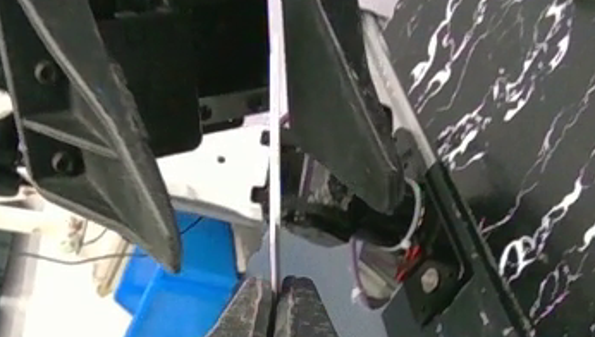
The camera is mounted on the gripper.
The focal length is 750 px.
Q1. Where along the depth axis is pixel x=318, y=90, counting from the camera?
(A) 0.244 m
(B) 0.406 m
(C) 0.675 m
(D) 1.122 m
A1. (A)

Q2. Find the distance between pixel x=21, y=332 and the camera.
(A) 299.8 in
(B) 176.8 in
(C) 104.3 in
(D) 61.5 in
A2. (C)

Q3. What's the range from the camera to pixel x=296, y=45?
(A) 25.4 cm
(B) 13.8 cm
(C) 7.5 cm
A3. (A)

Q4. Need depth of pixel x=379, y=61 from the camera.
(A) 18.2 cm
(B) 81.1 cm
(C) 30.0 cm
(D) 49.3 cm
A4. (B)

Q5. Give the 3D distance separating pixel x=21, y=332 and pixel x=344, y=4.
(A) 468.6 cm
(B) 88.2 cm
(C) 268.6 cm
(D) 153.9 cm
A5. (C)

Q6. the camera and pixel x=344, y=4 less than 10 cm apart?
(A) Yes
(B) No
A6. (B)

